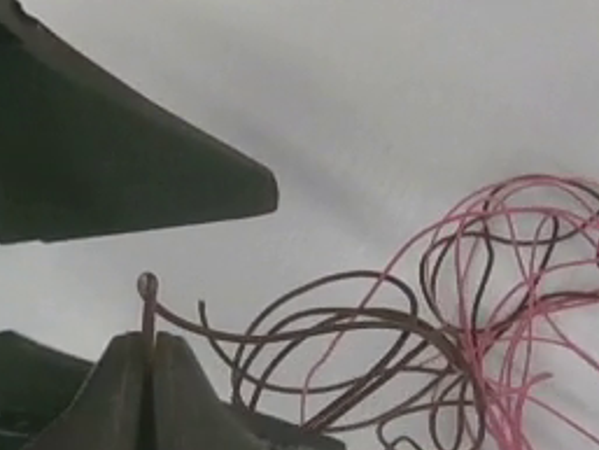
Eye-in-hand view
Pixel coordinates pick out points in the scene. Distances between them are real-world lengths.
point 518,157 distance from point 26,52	0.235 metres
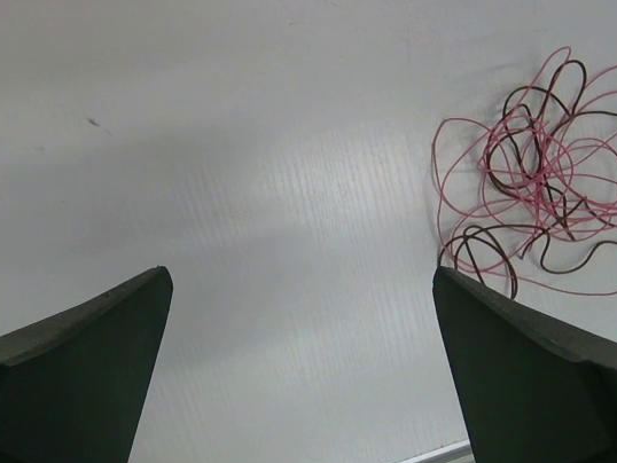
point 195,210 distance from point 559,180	0.251 metres
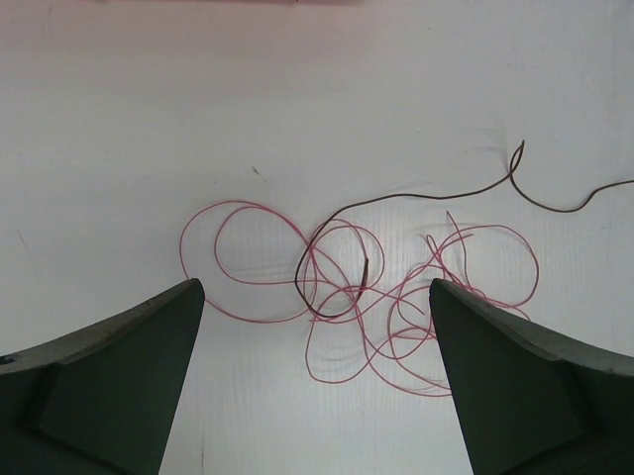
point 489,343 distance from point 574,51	0.338 metres
